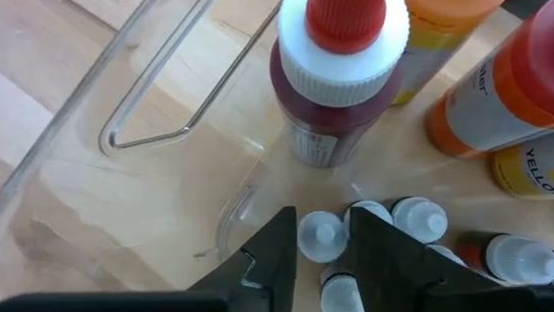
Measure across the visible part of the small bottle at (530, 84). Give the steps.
Actual size ≈ 3.4 cm
Edges: (515, 31), (545, 133)
Apparent size = √((545 − 515)² + (133 − 31)²) = 106 px
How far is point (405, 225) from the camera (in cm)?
12.9
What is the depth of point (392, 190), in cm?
16.3
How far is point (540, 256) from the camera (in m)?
0.110
